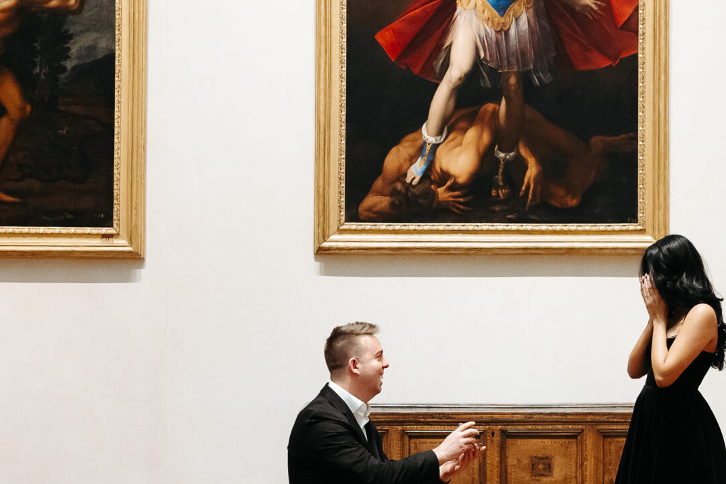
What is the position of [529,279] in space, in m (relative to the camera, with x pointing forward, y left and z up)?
(8.82, -1.21, -0.27)

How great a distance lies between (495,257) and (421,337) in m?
0.78

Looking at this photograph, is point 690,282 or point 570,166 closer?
point 690,282

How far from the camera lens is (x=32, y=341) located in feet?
29.9

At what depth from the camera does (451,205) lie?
29.0 ft

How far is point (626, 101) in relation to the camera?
8.73m

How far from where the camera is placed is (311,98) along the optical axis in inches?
352

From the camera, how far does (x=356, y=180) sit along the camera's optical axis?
8885 mm

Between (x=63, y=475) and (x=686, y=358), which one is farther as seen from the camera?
(x=63, y=475)

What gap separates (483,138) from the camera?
8.81 meters

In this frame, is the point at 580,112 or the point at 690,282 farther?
the point at 580,112

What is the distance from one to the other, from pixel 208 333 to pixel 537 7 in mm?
3343

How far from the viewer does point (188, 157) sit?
9022 mm

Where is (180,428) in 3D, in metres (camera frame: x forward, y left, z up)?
(9.01, 1.29, -1.33)

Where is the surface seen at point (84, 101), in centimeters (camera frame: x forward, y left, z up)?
(904, 200, 102)

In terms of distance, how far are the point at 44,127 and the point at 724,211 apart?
4.96 meters

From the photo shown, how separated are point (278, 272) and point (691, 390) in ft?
13.9

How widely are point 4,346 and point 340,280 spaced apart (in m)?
2.46

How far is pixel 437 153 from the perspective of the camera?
29.0 ft

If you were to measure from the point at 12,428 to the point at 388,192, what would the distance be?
3.17 metres

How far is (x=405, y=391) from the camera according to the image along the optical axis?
348 inches
